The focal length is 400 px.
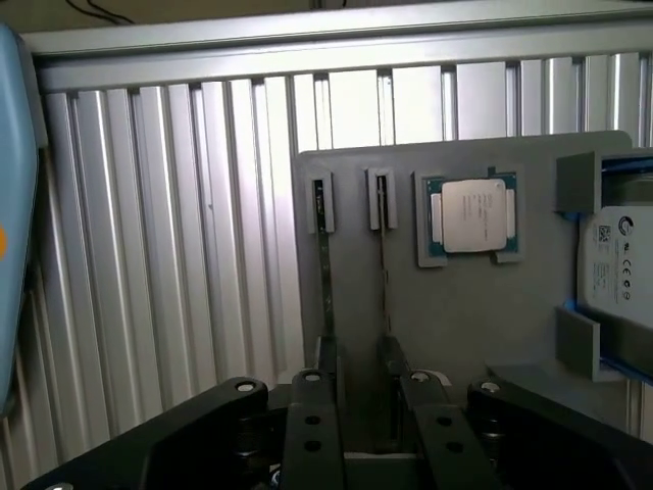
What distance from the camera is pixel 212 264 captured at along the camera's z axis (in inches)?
10.38

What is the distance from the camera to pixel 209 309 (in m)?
0.265

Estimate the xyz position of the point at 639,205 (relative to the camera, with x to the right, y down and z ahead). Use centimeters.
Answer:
(15.2, -2.1, 19.3)

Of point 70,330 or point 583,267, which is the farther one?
point 70,330

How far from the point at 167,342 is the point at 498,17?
11.56 inches

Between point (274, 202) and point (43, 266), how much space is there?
0.163 meters

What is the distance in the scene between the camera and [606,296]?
22.0 cm

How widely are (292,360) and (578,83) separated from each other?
252 mm

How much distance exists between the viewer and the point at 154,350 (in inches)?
10.64

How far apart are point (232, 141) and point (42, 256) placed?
0.493 feet

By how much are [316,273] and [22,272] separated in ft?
0.578

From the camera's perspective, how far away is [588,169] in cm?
21.3

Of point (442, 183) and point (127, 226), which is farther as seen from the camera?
point (127, 226)

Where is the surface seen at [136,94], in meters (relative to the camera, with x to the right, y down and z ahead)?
(-0.122, -0.100, 0.256)

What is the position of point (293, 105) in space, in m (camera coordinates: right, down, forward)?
(-0.020, -0.090, 0.252)

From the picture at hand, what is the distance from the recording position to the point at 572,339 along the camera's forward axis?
9.31 inches

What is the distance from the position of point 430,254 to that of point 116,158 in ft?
0.681

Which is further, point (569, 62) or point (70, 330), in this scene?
point (70, 330)

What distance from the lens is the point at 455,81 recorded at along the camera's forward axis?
0.248 m

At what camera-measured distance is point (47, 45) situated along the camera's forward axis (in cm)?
24.7

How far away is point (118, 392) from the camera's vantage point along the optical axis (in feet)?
0.901
